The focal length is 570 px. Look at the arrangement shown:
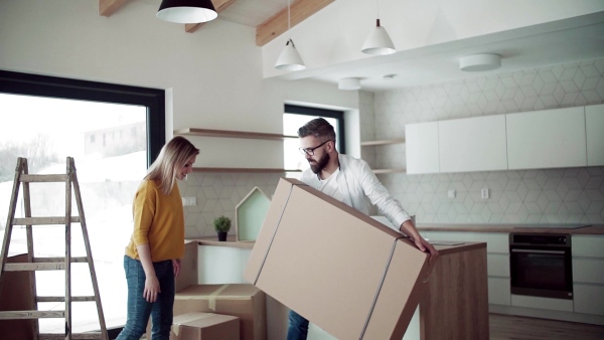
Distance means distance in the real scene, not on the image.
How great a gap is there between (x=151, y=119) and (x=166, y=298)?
2220 millimetres

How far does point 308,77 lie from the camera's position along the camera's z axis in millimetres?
5891

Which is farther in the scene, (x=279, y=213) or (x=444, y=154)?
(x=444, y=154)

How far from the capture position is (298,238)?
7.54ft

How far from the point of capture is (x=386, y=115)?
684cm

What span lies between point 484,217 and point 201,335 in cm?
370

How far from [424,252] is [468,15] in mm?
2709

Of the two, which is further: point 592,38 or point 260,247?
point 592,38

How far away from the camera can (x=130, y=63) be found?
445 centimetres

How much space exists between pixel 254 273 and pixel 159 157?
33.8 inches

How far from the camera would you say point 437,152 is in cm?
587

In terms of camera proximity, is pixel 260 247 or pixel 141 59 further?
pixel 141 59

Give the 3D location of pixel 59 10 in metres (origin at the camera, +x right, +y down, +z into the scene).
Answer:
(-1.73, -1.14, 4.04)

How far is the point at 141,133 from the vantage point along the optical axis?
15.5 feet

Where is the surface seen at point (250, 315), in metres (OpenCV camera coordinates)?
(-0.33, 0.93, 3.61)

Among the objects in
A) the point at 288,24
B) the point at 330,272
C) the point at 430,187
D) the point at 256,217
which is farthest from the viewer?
the point at 430,187

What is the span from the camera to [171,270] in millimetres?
2912

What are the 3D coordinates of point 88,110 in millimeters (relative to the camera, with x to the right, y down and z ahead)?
(-1650, -462, 4367)

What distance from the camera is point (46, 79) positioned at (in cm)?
406

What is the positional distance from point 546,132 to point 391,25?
1.81 meters

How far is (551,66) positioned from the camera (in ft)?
18.1

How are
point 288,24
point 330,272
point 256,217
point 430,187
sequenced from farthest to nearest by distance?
point 430,187 > point 288,24 > point 256,217 > point 330,272

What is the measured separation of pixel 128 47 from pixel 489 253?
364cm
